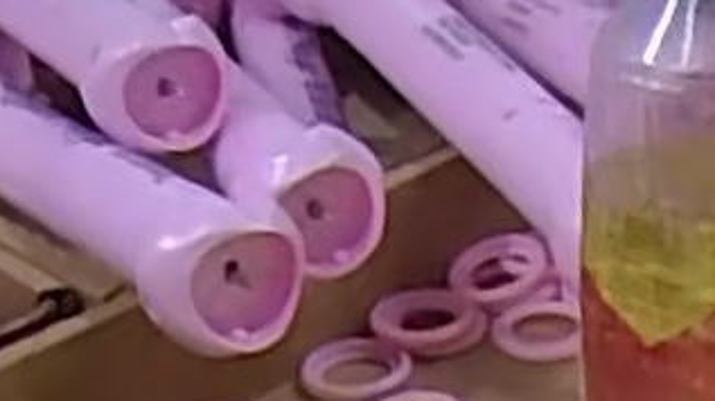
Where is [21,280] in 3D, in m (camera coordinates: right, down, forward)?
(-0.108, 0.026, 0.551)

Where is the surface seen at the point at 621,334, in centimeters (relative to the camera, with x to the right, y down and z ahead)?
(7.4, 3.8, 46.7)

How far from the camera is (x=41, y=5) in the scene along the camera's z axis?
63.5cm

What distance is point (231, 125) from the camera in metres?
0.575

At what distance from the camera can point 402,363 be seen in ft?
1.878

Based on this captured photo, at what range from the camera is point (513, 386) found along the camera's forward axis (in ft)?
1.848

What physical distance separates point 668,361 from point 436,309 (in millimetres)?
150

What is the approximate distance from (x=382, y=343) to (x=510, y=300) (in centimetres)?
5.3

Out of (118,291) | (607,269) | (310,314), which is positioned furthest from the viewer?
(310,314)

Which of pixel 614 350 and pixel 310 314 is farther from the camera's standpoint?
pixel 310 314

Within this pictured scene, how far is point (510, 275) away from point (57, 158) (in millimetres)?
169

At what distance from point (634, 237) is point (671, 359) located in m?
0.037

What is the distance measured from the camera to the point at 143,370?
1.751 feet

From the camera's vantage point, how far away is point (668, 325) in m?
0.455

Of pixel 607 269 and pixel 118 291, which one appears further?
pixel 118 291

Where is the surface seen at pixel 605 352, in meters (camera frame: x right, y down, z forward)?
(0.070, 0.043, 0.472)

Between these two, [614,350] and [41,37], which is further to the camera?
[41,37]

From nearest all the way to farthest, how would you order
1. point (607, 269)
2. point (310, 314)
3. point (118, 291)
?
1. point (607, 269)
2. point (118, 291)
3. point (310, 314)

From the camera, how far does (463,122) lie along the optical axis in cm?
59.8

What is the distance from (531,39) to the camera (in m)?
0.645

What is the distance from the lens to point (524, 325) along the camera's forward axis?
0.594m

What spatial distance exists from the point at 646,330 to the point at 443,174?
15.9 cm

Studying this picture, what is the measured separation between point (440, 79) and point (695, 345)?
0.187 m
